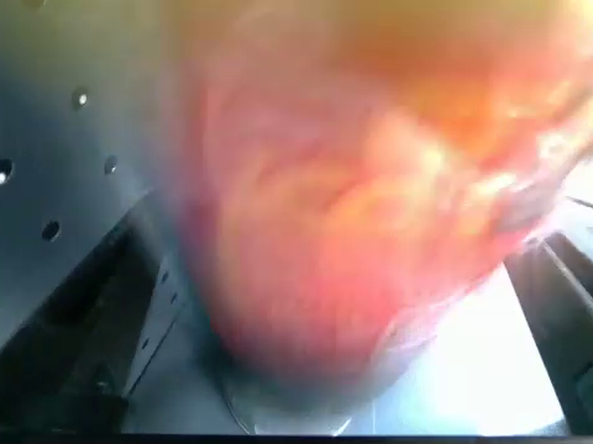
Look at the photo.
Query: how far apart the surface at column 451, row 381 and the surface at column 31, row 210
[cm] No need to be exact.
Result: 19 centimetres
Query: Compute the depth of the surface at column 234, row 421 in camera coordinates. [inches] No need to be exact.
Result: 7 inches
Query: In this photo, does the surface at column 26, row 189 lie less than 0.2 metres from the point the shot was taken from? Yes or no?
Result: yes
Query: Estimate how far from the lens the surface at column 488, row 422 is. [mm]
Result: 190 millimetres
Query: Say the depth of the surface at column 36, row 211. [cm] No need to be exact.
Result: 10 centimetres
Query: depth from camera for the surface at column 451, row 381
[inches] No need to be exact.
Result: 8 inches
